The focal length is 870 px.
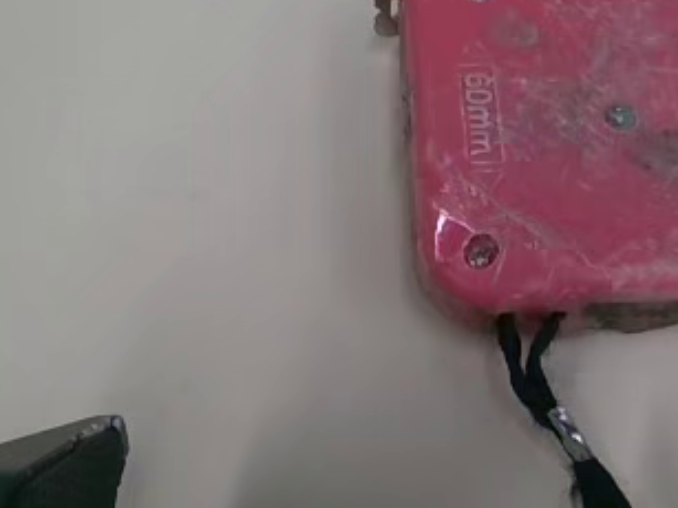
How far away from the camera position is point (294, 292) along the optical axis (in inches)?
5.69

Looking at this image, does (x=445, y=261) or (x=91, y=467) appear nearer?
(x=91, y=467)

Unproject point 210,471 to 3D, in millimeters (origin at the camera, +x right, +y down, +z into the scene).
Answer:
(-19, 33, 127)

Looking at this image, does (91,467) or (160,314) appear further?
(160,314)

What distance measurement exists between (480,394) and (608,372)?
2.1cm

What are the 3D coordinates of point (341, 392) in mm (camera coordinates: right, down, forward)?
(0, 22, 134)

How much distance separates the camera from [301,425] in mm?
131

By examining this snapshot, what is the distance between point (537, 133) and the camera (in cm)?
14.2

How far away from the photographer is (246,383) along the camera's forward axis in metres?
0.135

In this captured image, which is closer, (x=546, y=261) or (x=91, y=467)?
(x=91, y=467)

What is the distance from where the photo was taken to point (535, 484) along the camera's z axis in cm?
12.6

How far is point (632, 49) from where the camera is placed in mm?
150

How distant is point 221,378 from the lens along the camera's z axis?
0.136m

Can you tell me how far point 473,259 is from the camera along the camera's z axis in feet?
0.427

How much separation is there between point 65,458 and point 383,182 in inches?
3.51

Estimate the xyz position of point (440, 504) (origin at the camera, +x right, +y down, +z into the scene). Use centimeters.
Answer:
(1.5, 3.7, 12.4)

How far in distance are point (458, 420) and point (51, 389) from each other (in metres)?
0.064

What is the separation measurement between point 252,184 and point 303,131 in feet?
0.049

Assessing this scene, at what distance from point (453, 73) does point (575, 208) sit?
1.25 inches

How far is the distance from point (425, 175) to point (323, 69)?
0.142 feet

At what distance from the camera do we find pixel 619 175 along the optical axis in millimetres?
138
